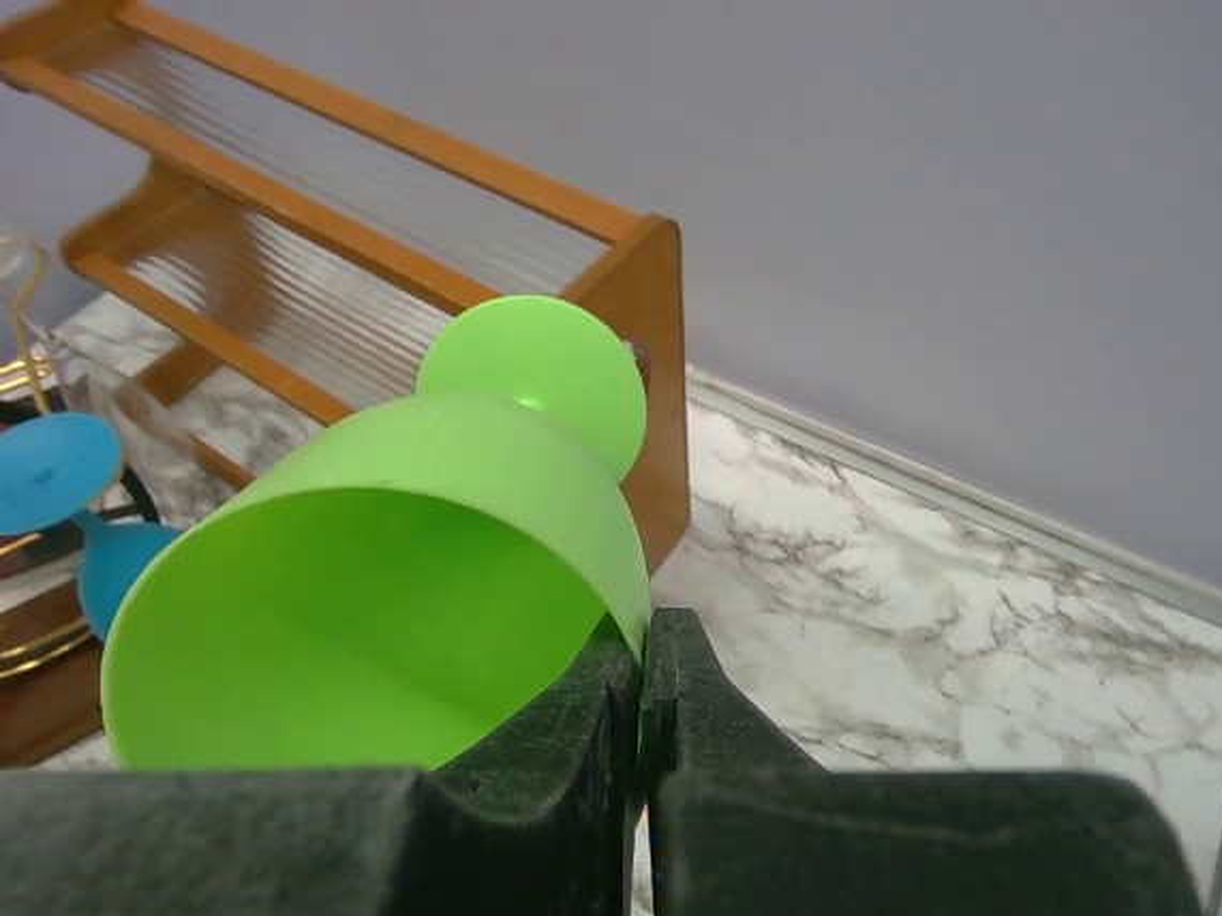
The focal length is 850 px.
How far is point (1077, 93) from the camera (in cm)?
45.3
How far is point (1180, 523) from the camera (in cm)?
63.4
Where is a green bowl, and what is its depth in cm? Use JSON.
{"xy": [364, 611], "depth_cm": 17.4}
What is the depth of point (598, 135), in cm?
64.8
